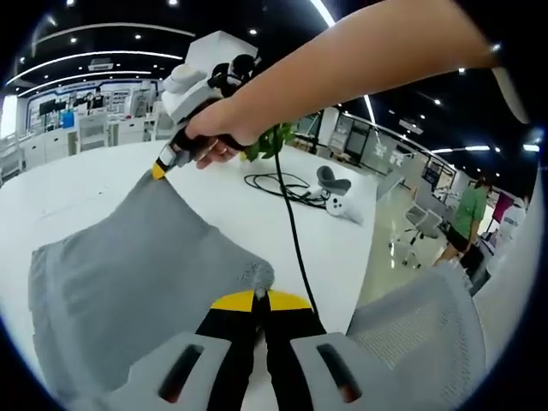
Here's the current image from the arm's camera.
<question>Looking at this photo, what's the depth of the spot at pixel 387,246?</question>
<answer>2172 millimeters</answer>
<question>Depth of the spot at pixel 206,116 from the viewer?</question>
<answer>193 millimeters</answer>
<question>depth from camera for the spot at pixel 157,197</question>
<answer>248 millimeters</answer>
